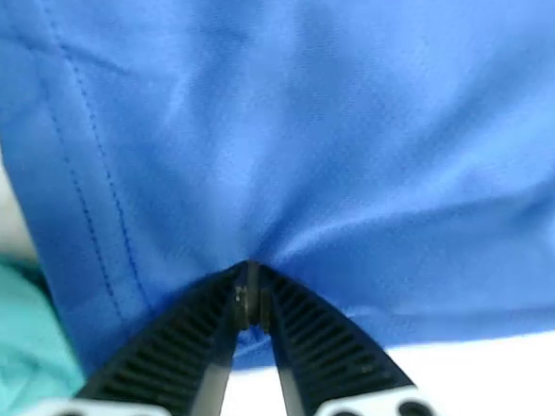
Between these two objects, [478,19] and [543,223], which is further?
[543,223]

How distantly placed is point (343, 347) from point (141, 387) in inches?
1.64

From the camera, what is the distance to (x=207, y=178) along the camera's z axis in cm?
11.0

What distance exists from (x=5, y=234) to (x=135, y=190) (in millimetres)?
40

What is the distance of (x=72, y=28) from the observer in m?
0.093

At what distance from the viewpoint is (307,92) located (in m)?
0.107

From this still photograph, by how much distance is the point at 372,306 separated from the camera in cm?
13.3

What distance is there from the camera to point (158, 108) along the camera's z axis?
103 millimetres

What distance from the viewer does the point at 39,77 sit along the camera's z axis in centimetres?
9.8

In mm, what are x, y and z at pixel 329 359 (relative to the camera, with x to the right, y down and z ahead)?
(11, 32, 88)

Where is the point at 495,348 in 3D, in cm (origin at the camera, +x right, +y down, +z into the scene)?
(7.3, 4.7, 14.2)

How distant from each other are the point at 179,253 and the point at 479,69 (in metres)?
0.092

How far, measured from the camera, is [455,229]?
0.417 ft

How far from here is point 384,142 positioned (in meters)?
0.112

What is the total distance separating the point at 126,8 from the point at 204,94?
0.078 ft

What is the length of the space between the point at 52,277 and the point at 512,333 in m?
0.141

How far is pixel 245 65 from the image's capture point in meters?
0.102

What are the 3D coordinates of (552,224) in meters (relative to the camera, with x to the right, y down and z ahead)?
(0.081, 0.005, 0.126)
